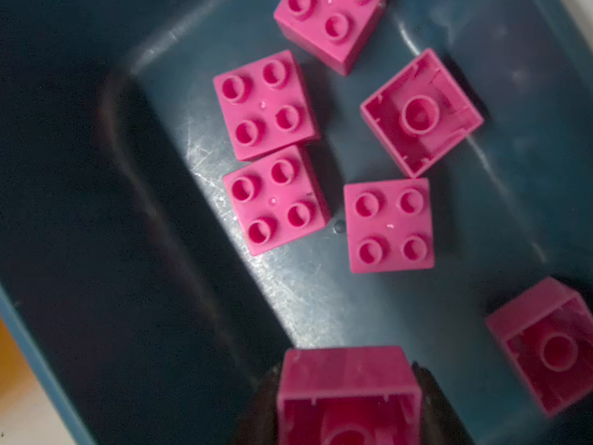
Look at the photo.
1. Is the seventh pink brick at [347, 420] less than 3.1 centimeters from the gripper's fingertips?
yes
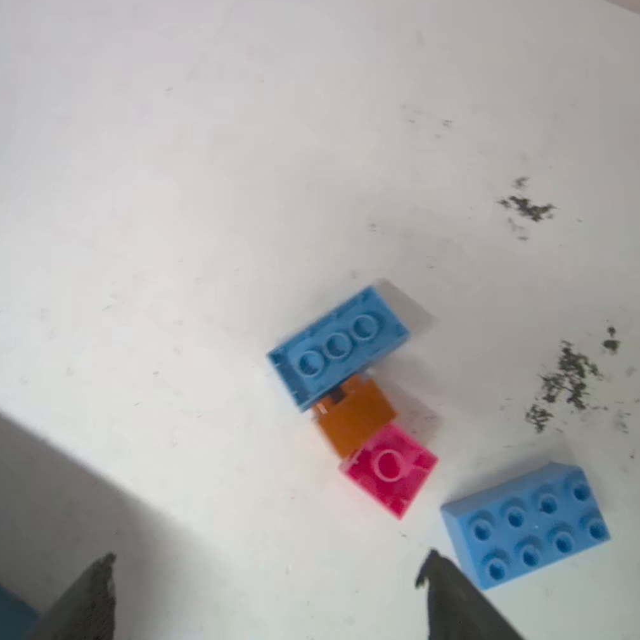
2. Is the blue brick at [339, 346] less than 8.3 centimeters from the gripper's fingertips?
no
